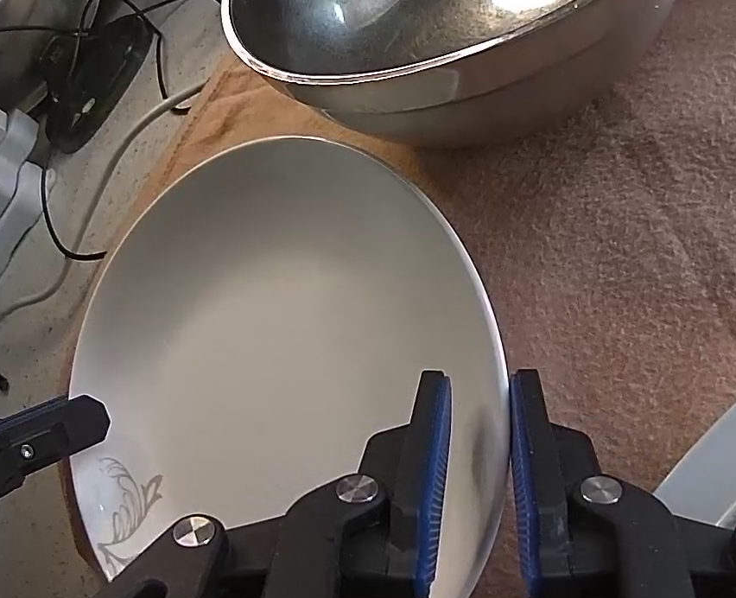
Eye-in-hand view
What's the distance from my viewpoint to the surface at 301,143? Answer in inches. About 6.5 in.
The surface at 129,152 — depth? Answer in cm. 33.8 cm or so.
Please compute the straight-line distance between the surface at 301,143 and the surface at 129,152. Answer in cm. It's about 23.3 cm.
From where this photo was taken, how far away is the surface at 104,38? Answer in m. 0.404 m, roughly.
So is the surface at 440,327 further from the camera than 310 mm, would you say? no
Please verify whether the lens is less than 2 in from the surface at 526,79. no
